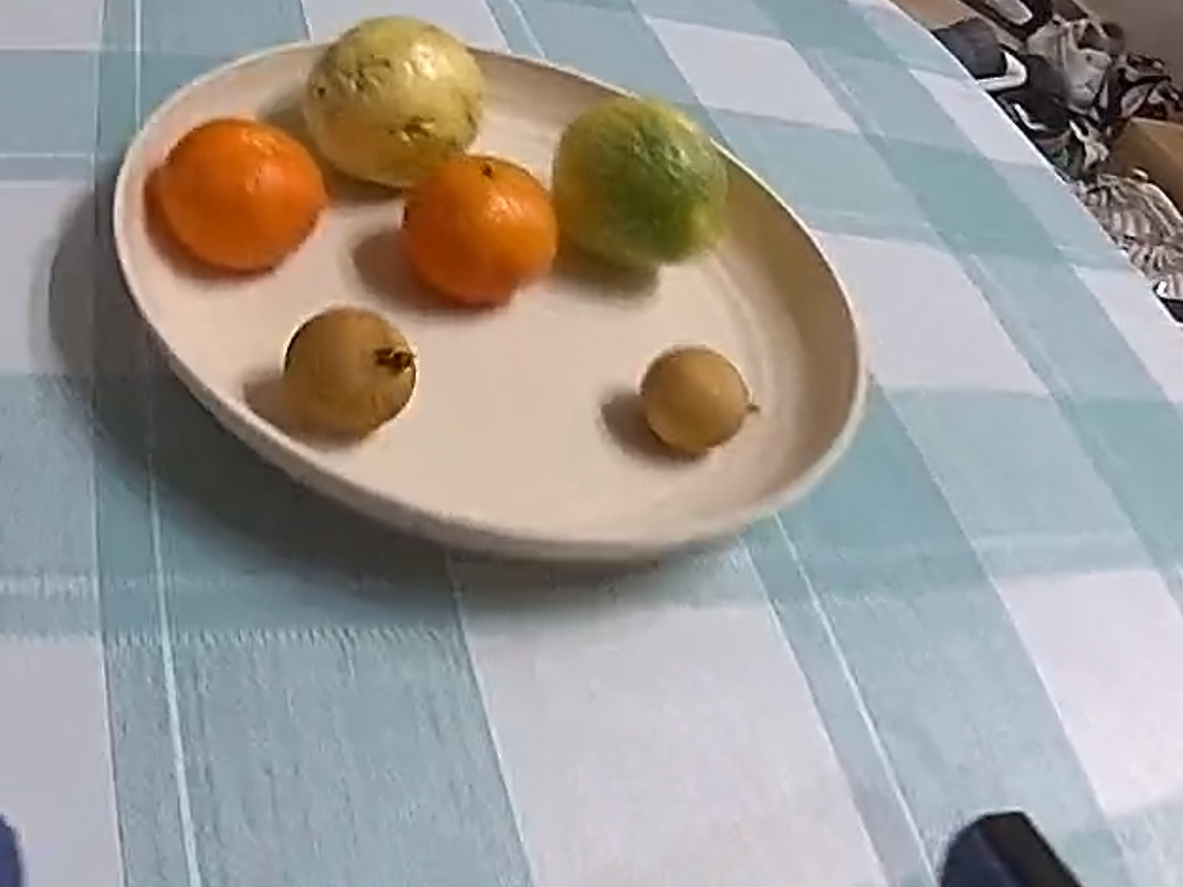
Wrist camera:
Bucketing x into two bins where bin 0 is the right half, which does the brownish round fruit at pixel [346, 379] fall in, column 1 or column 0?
Column 1
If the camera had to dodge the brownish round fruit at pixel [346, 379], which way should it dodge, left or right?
Right
